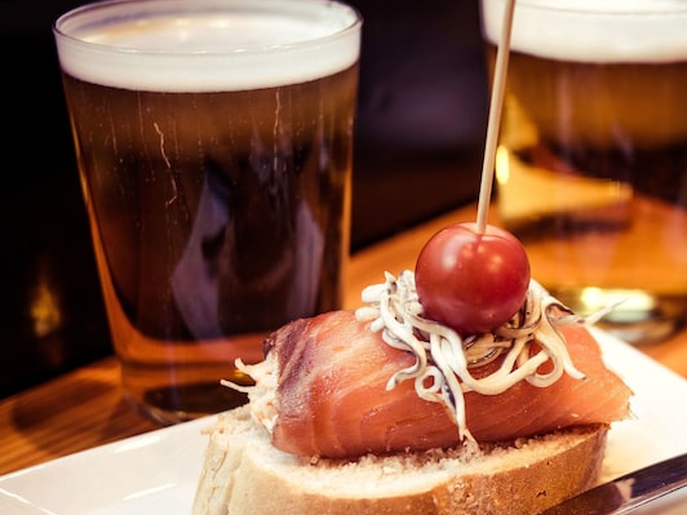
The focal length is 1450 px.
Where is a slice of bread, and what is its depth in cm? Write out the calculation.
Pixel: (380, 494)
Endpoints: (193, 510), (597, 478)
Apparent size = sqrt((597 - 193)^2 + (510 - 478)^2) = 405 px
Real size: about 9.8 cm
Depth = focal length * real size / apparent size = 1450 * 9.8 / 405 = 35.1 cm
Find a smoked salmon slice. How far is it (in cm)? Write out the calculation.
Pixel: (400, 416)
Endpoints: (278, 390), (628, 403)
Apparent size = sqrt((628 - 278)^2 + (403 - 390)^2) = 350 px
Real size: about 8.5 cm
Depth = focal length * real size / apparent size = 1450 * 8.5 / 350 = 35.2 cm
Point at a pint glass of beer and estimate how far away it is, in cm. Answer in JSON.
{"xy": [211, 176], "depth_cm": 38.1}
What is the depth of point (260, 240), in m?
0.398
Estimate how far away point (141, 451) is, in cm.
37.9
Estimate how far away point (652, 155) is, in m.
0.460
